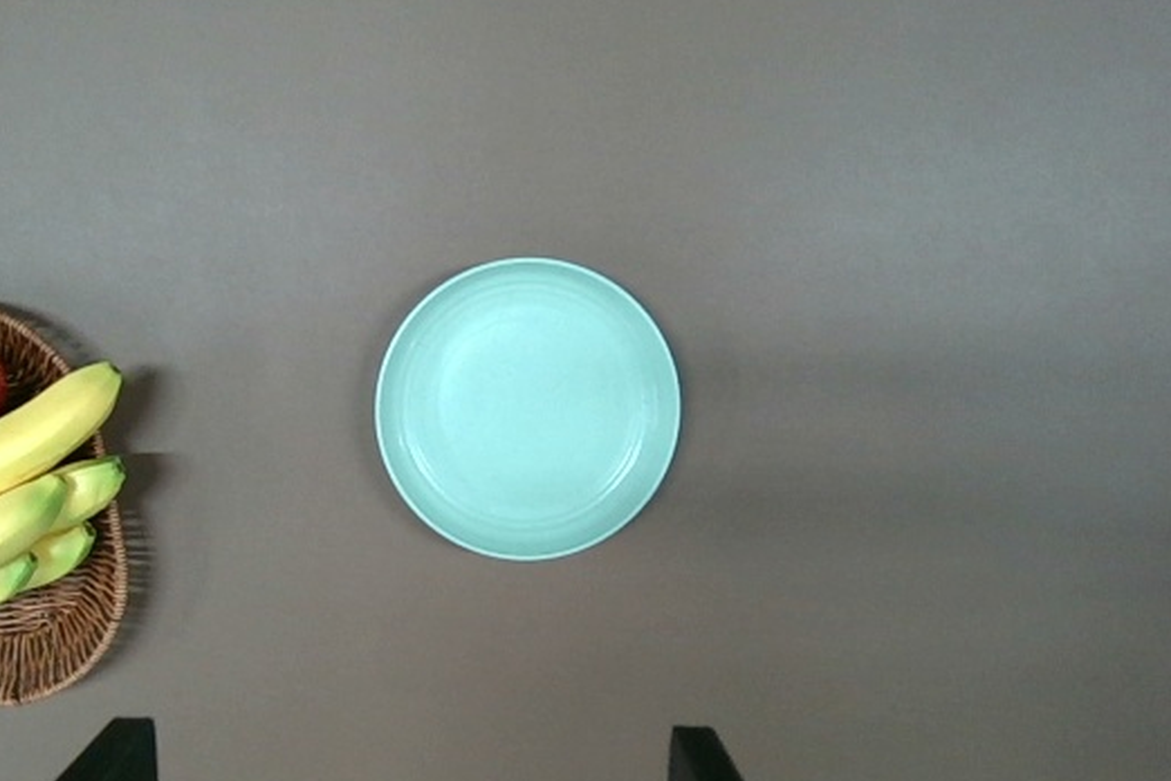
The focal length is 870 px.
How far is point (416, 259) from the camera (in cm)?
57.4
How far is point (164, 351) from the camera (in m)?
0.586
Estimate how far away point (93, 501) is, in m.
0.545
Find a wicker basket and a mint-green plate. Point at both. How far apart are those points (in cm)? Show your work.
Wicker basket: at (25, 649), depth ~ 61.2 cm
Mint-green plate: at (530, 391), depth ~ 58.5 cm
Offset across the image ~ 39.9 cm
Depth offset = 61.2 - 58.5 = 2.7 cm
Straight-line distance = sqrt(offset across the image**2 + depth offset**2) = sqrt(39.9**2 + 2.7**2) = 40.0 cm
